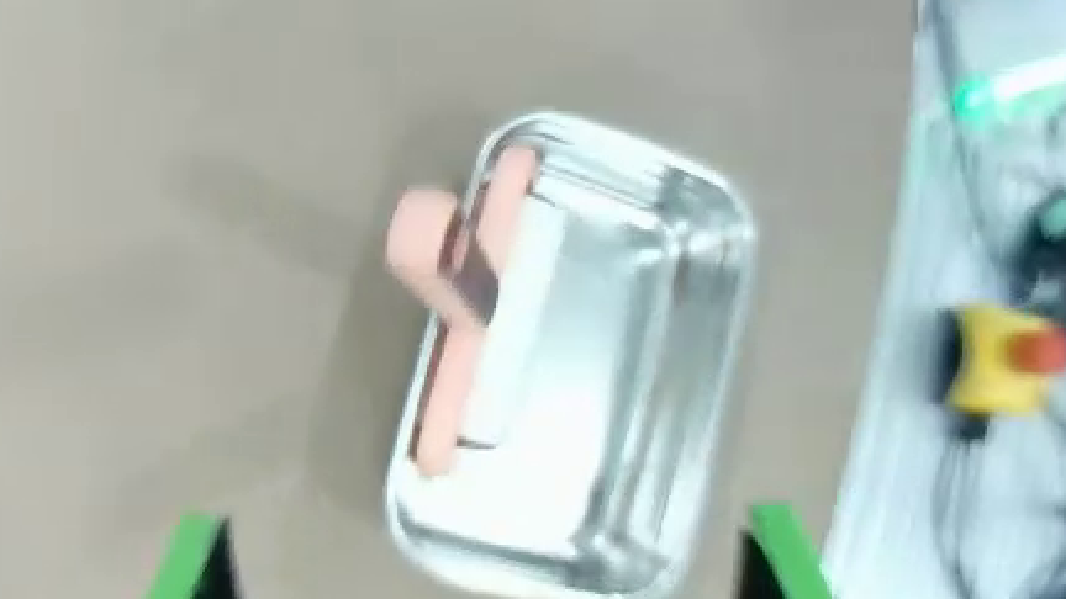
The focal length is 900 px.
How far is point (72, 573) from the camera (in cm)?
34.0
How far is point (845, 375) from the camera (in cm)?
44.4
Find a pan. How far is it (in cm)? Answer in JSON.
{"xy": [613, 393], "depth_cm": 40.8}
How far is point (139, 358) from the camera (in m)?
0.36
